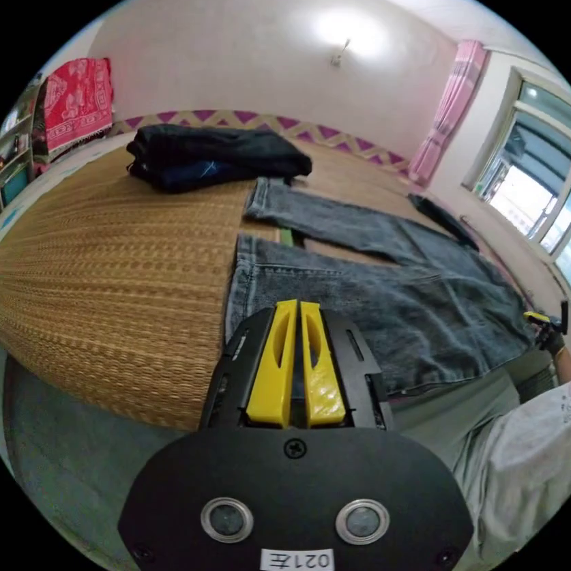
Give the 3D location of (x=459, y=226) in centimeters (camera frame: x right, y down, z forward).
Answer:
(73.7, -27.7, 59.2)

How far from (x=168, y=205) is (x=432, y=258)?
0.530m

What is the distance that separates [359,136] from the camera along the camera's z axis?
4.730 feet

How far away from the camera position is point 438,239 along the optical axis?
45.3 cm

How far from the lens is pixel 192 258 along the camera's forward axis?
0.690 feet

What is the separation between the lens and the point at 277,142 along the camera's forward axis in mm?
396

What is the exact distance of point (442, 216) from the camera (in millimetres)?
583

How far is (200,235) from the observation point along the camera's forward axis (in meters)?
0.238

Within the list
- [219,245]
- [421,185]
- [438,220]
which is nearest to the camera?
[219,245]

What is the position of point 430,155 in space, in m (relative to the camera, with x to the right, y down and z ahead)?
(1.303, -1.258, 1.238)

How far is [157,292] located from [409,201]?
957 millimetres

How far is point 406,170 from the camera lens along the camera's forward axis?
1.625 meters

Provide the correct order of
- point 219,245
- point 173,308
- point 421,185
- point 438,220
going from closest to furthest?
point 173,308 → point 219,245 → point 438,220 → point 421,185

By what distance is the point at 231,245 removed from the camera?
237 millimetres

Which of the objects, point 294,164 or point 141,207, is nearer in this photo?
point 141,207

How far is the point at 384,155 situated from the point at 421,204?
4.698ft

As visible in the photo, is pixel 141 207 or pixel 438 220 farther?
pixel 438 220

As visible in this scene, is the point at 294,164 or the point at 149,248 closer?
the point at 149,248

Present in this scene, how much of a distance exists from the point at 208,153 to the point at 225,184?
0.076 m

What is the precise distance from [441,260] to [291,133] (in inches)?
67.62

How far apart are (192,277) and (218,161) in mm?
252

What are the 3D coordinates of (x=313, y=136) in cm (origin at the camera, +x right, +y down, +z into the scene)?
(22.1, -137.0, 145.2)

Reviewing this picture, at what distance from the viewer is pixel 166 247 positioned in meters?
0.215
